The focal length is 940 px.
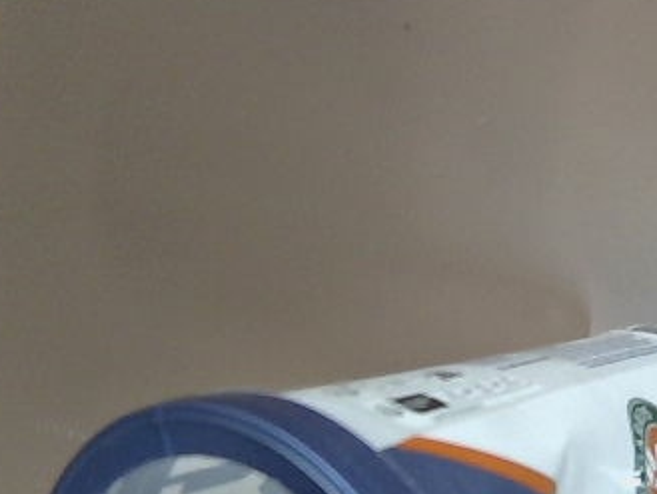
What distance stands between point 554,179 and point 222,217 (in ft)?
0.34

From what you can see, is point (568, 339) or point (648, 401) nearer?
point (648, 401)

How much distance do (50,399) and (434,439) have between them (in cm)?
12.0

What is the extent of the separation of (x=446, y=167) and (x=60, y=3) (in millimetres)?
105

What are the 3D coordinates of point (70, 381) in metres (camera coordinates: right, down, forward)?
(-0.060, 0.032, 0.229)

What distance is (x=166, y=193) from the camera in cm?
22.9

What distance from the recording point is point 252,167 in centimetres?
23.7

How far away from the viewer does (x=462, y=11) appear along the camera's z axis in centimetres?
25.2

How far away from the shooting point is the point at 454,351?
10.93 inches

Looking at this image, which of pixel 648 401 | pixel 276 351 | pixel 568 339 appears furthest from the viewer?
pixel 568 339

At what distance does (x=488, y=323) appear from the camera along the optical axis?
0.921 feet

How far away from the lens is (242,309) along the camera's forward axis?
0.801 feet

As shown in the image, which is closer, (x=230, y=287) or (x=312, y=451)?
(x=312, y=451)

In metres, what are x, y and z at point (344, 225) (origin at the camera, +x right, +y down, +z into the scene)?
(0.004, -0.006, 0.251)

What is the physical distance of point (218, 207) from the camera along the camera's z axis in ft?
0.77

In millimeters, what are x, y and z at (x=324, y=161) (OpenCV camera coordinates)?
(-1, -22, 244)

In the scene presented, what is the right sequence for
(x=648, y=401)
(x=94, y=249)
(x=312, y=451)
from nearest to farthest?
(x=312, y=451) → (x=648, y=401) → (x=94, y=249)

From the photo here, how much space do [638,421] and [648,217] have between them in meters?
0.13

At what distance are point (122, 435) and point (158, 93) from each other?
9.9 cm

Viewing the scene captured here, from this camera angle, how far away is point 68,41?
212 mm

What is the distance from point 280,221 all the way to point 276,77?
0.04 meters

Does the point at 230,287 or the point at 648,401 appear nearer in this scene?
the point at 648,401

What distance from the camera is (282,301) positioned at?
24.8 cm
